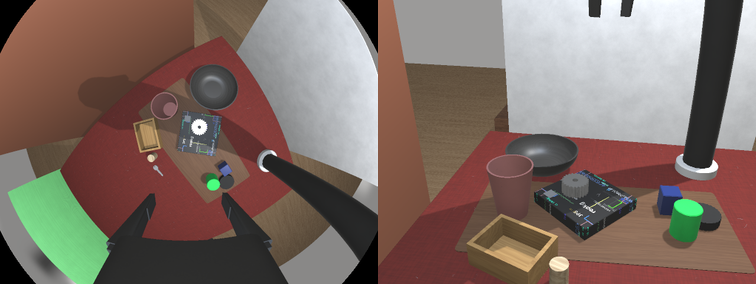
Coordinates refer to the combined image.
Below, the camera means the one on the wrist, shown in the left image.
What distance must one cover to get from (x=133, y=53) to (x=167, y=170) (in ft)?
1.925

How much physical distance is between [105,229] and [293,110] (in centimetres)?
131.0

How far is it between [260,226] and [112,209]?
206.5 cm

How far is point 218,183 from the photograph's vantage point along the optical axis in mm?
422

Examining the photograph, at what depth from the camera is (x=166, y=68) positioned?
0.426m

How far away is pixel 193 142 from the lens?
0.436 metres

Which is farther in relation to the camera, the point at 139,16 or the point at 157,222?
the point at 157,222

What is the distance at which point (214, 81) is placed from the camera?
422 mm

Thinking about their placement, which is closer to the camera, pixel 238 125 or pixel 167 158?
pixel 238 125

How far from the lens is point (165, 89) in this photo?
437mm

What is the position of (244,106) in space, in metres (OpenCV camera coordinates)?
(0.205, -0.129, 0.434)

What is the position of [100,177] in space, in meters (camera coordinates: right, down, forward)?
(-0.423, 0.169, 0.507)

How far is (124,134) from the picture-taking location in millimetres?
470

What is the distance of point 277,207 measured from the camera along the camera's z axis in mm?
1464

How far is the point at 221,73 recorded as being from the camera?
399mm

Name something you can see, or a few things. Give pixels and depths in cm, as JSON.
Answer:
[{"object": "gear", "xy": [199, 130], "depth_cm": 40.6}, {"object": "tray", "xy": [148, 135], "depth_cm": 46.1}, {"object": "block", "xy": [224, 168], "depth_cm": 42.5}, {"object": "bowl", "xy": [213, 87], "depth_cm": 42.5}, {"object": "cylinder", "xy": [212, 181], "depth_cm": 42.2}, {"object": "cup", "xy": [164, 106], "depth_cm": 44.2}]

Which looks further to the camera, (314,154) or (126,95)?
(314,154)

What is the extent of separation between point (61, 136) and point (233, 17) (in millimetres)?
2299
